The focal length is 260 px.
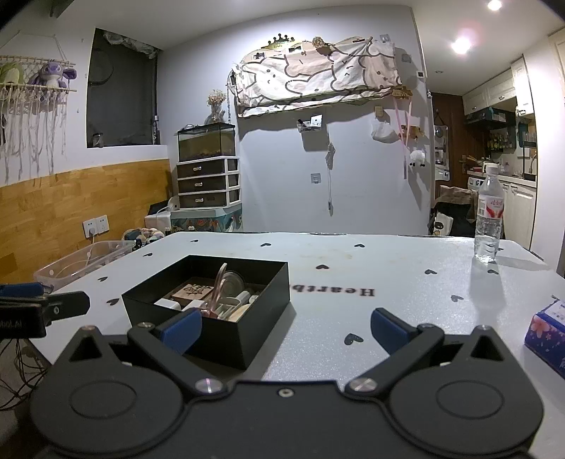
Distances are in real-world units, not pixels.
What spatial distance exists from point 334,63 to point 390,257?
1226 mm

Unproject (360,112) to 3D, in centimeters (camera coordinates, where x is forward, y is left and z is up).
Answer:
(129.3, -39.8, 73.3)

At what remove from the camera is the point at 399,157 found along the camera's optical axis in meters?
1.313

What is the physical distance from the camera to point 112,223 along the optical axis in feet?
4.088

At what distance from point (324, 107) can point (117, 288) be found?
1.349 meters

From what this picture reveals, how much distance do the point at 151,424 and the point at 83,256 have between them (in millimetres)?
1150

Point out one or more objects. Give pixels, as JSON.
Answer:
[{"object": "clear water bottle", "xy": [489, 215]}, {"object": "blue flowered carton", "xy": [547, 334]}]

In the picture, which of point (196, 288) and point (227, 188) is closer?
point (196, 288)

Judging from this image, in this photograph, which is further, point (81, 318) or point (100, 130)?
point (100, 130)

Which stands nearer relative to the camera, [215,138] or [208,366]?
[208,366]

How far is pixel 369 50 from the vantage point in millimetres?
1129

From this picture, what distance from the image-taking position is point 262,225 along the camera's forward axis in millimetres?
1654

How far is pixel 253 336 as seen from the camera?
302mm

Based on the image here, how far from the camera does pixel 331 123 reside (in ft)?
4.465

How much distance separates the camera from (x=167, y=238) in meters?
0.893

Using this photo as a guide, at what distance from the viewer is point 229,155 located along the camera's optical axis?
1464 millimetres

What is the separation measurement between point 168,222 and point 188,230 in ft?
0.517

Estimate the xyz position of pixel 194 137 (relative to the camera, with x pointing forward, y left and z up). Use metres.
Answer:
(1.426, 0.568, 0.646)
